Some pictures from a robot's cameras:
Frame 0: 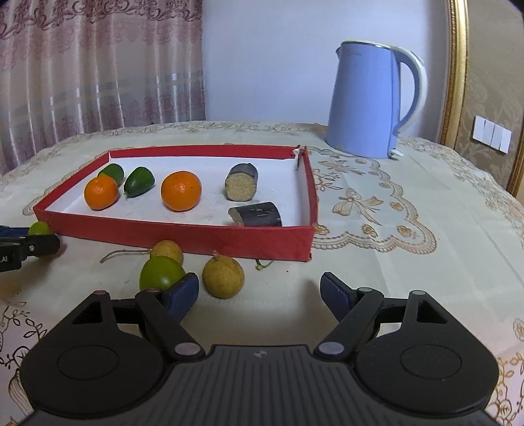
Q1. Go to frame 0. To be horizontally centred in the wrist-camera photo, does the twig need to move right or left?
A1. right

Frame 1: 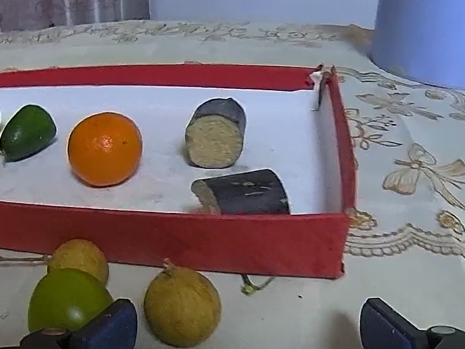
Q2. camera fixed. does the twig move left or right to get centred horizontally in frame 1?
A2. right

